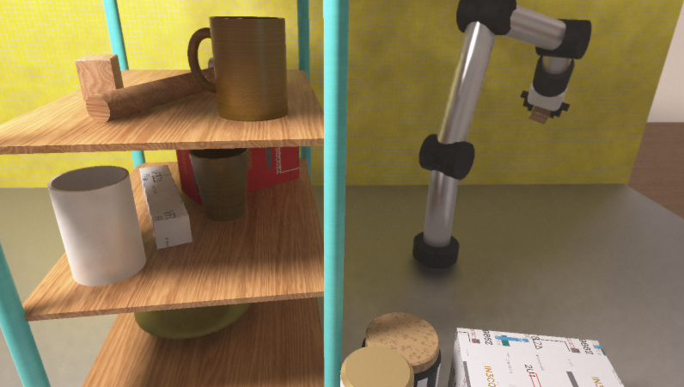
**Question:** How much is the distance from the mug at pixel x=245, y=66 to the surface at x=314, y=76?
A: 60.2 cm
B: 28.5 cm
**Answer:** A

**Question:** Camera distance of the block at pixel x=540, y=114?
A: 50.8 cm
B: 27.9 cm
C: 92.3 cm
**Answer:** C

**Question:** what's the real distance the box at pixel x=165, y=207 to the block at pixel x=540, y=114
A: 170.4 cm
B: 78.8 cm
**Answer:** B

**Question:** Along the viewing direction, how far away is the mug at pixel x=245, y=66?
A: 54.4 cm
B: 77.6 cm
C: 38.2 cm
D: 110.6 cm
**Answer:** C

**Question:** Distance from the surface at x=182, y=322 to the surface at x=579, y=329?
A: 56.4 cm
B: 106.3 cm
**Answer:** A

**Question:** From the surface at x=98, y=222, how far is the surface at x=424, y=122?
A: 156.7 cm
B: 78.0 cm
**Answer:** B

**Question:** How far is the box at pixel x=165, y=207 from where the picture was taken?
A: 150.5 cm
B: 87.2 cm
C: 50.5 cm
**Answer:** C

**Question:** What's the depth of the surface at x=314, y=76 in this frame?
A: 192.8 cm
B: 96.5 cm
**Answer:** B

